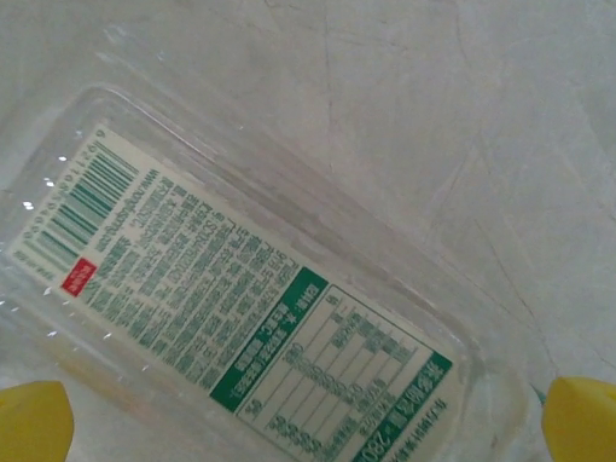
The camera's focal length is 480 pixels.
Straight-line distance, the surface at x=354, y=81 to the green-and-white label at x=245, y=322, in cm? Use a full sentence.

The Euclidean distance from the surface at x=354, y=81 to the green-and-white label at x=245, y=322 measures 7.6cm.

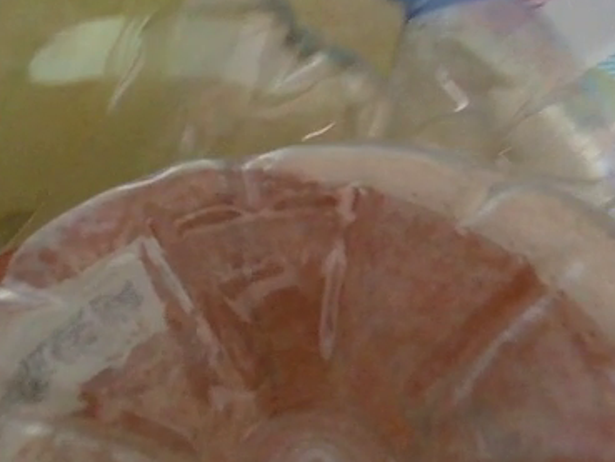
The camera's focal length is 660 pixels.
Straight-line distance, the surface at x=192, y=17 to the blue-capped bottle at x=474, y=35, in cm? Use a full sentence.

The Euclidean distance from the surface at x=192, y=17 to the blue-capped bottle at x=474, y=35 measures 7.2cm.

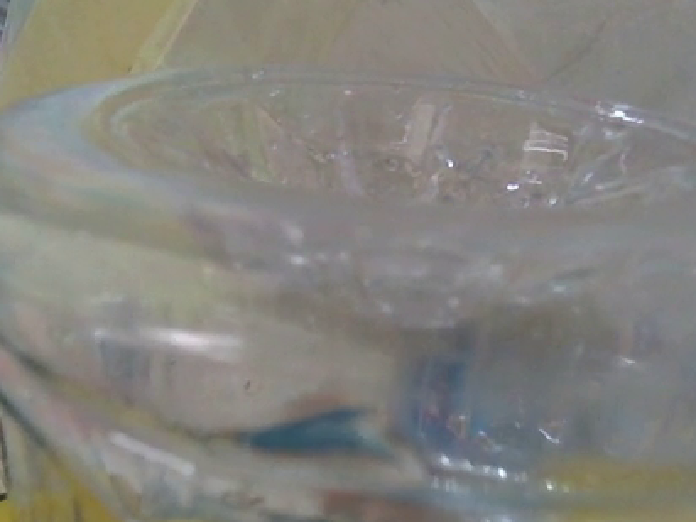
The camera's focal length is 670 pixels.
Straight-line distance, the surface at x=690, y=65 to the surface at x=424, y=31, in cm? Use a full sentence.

The Euclidean distance from the surface at x=690, y=65 to the surface at x=424, y=31 measures 22.2cm.

